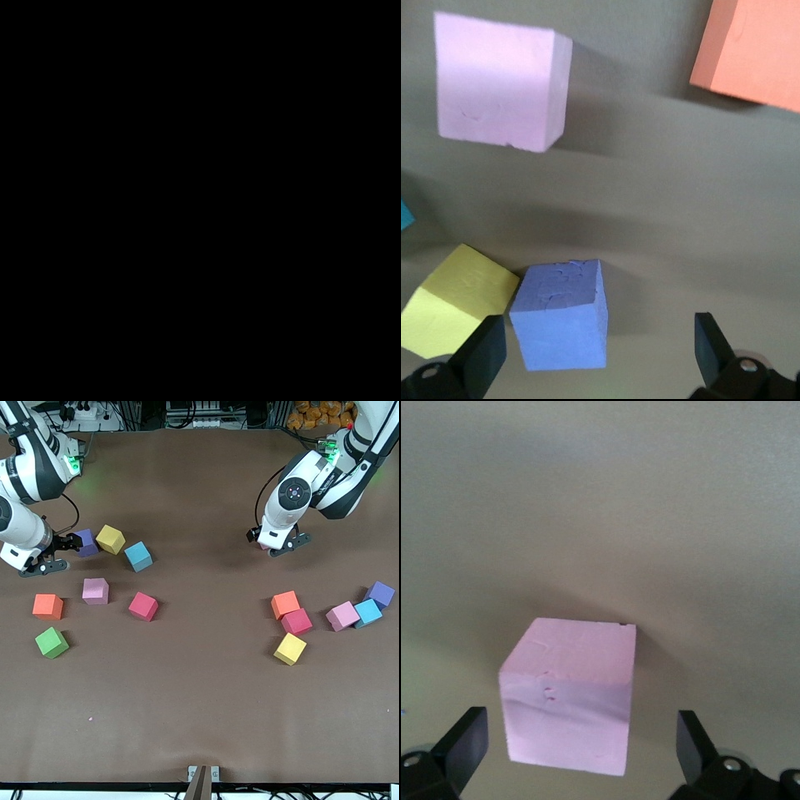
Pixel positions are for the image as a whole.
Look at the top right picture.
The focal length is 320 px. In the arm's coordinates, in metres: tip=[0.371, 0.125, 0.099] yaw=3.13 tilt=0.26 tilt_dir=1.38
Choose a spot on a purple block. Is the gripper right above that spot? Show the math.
Purple block: pixel (559, 313)
Where the gripper would land: (613, 226)
Error right in the picture ≈ -0.034 m
Error up in the picture ≈ -0.040 m
Picture right, in the arm's axes = (cos(yaw), sin(yaw)) = (cos(3.13), sin(3.13)) = (-1.000, 0.012)
Picture up, in the arm's axes = (-sin(yaw), cos(yaw)) = (-0.012, -1.000)
Move = error right × picture right + error up × picture up = -0.034 × (-1.000, 0.012) + (-0.040) × (-0.012, -1.000) = (0.034, 0.040) m
Target = tip + move = (0.371, 0.125) + (0.034, 0.040) = (0.405, 0.165) m
Length of the move = √(0.034² + 0.040²) = 0.052 m
Lined up (within 0.02 m)? 0.052 ≥ 0.02, so no
